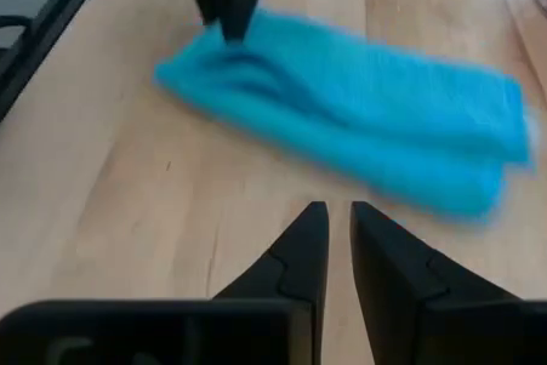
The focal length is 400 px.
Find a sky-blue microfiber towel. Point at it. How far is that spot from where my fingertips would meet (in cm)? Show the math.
Where the fingertips would meet: pixel (344, 216), depth: about 10.9 cm
Sky-blue microfiber towel: pixel (408, 118), depth: about 22.0 cm
Ahead = object depth - fingertip depth = 22.0 - 10.9 = 11.1 cm
Right of the fingertips: about 4.6 cm
Down from the fingertips: about -3.6 cm
Straight-line distance = sqrt(ahead^2 + right^2 + down^2) = sqrt(11.1^2 + 4.6^2 + (-3.6)^2) = 12.5 cm
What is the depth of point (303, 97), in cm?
22.2
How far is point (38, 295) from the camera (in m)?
0.156
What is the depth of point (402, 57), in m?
0.248
